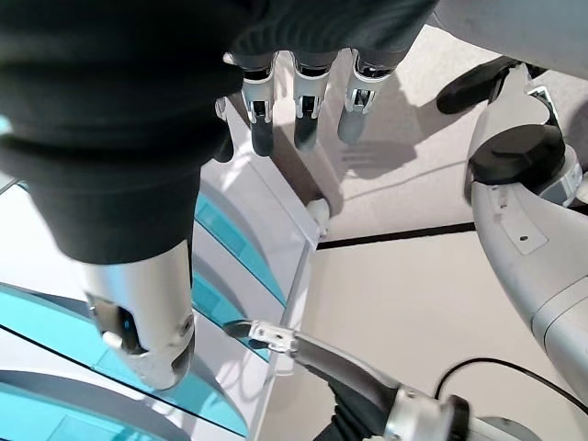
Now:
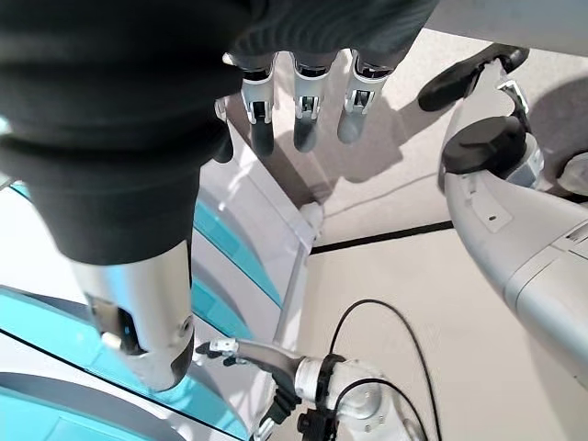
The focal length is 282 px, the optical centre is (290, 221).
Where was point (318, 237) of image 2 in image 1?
[324, 234]
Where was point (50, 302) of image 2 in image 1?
[57, 300]
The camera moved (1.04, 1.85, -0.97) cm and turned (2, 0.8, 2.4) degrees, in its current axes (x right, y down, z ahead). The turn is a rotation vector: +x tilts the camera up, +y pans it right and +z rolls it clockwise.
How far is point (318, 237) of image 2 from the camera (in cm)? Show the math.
Match in image 1: (324, 234)
Lens distortion: small
Corrected for the turn = (324, 234) rotated by (-2, -0.8, -2.4) degrees = (321, 242)
Shift in y = 242 - 237 = 5 px, too small to triangulate
Estimated depth ≈ 105.2 cm
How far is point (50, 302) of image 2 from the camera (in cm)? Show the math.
Match in image 1: (57, 300)
Lens distortion: small
Corrected for the turn = (57, 300) rotated by (-2, -0.8, -2.4) degrees = (51, 322)
Shift in y = 322 - 302 = 20 px
Pixels from centre = 322 - 221 = 101 px
Depth = (focal length · move down - pixels from centre · move ahead) / shift = (282 · 1.85 - 101 · (-0.97)) / 20 = (521.7 - (-97.97)) / 20 = 619.67 / 20 = 31.0 cm
